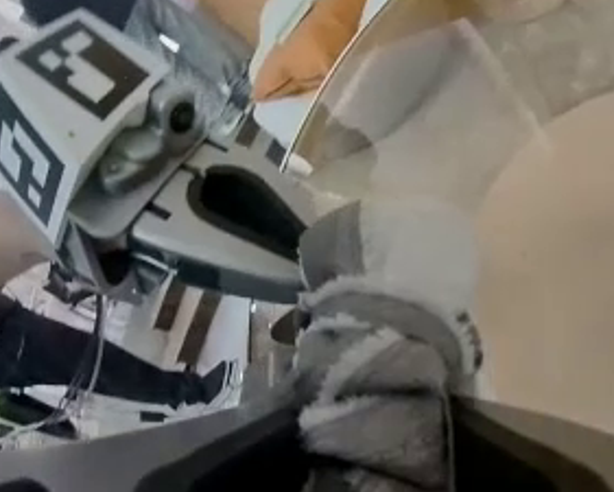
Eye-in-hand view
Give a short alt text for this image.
Grippers holding a grey fuzzy fabric item

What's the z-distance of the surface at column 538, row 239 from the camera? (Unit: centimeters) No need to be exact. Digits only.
35

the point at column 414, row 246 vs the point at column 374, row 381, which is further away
point at column 414, row 246

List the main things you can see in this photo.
Gripper jaws, grey fuzzy fabric, marker tags, glass-like tabletop, cables, shoe

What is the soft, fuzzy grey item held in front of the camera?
A bundle of grey fabric

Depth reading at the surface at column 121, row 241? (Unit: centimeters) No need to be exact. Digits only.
17

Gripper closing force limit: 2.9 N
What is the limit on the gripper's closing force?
The gripper's closing force is limited to 2.9 N.

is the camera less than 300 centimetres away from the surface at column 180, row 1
yes

